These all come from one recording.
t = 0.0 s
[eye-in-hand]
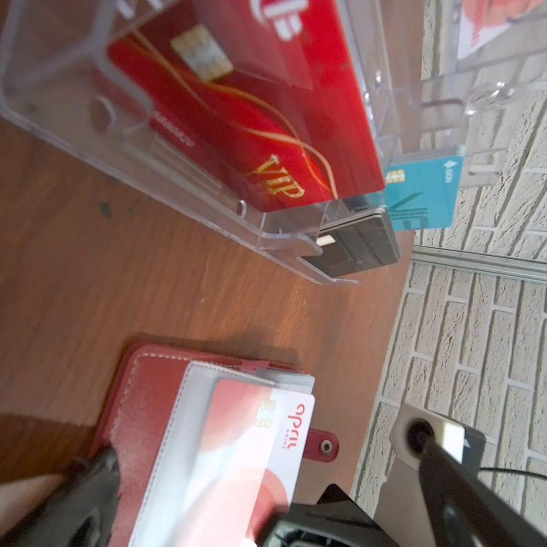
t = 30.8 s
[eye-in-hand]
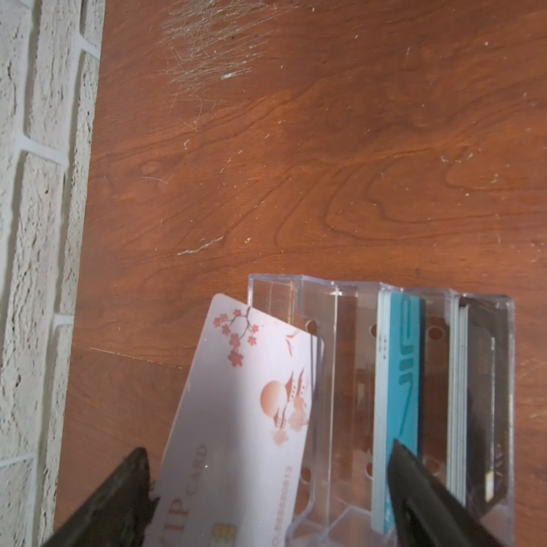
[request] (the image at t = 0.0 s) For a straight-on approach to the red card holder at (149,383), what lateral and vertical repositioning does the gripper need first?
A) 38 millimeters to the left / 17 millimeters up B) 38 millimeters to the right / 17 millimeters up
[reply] A
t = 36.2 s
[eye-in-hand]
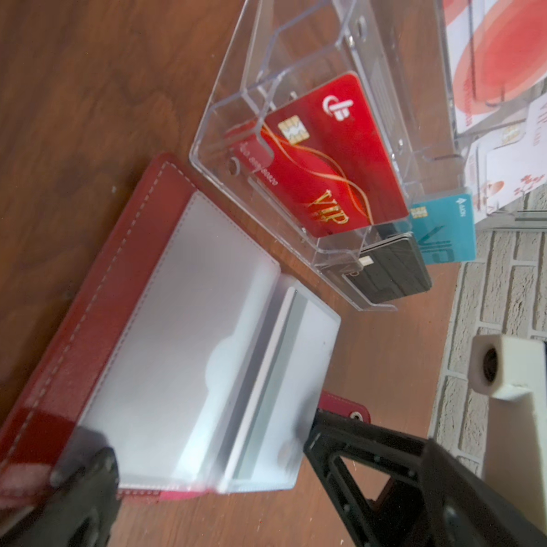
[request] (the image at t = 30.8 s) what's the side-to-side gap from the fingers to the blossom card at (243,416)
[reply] 8 millimeters to the left
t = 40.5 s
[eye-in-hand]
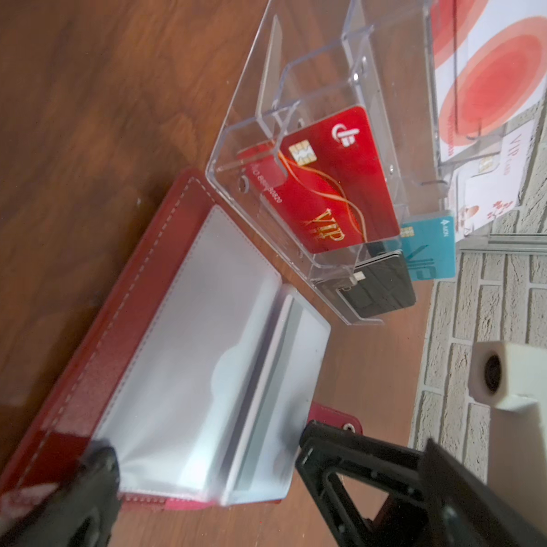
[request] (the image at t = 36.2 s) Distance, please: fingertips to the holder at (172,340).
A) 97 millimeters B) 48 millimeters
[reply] B
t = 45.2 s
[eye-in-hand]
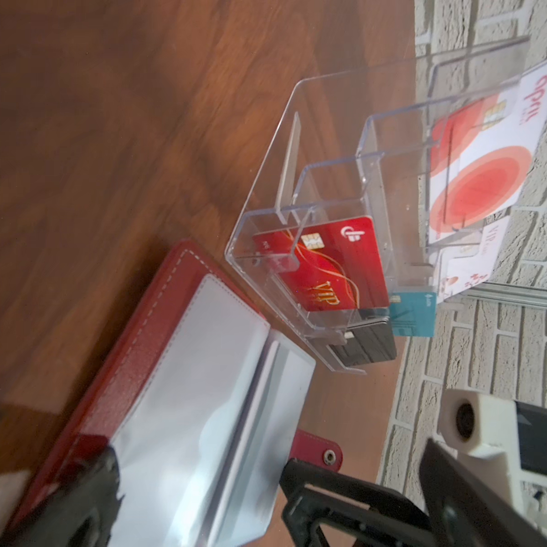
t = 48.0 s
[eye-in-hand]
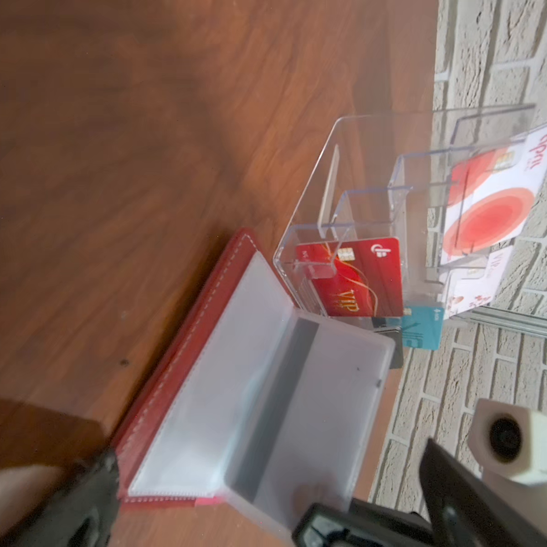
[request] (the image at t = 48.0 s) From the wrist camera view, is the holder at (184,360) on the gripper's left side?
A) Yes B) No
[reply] A
